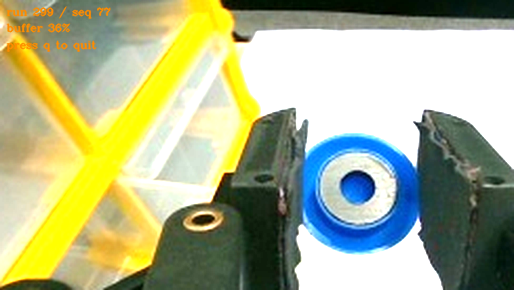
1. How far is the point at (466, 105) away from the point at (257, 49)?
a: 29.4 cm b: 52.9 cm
a
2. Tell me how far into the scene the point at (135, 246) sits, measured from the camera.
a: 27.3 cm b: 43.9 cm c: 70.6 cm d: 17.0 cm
a
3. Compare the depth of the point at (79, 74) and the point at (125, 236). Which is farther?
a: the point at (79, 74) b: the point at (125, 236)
b
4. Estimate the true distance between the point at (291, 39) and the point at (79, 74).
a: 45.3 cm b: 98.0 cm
a
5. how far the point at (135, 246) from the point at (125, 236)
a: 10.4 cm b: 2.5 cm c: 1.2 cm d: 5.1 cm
c
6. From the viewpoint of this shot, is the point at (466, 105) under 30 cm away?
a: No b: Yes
a
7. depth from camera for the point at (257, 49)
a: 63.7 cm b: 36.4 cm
a
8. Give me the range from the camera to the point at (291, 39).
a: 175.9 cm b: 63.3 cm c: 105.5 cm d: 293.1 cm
b
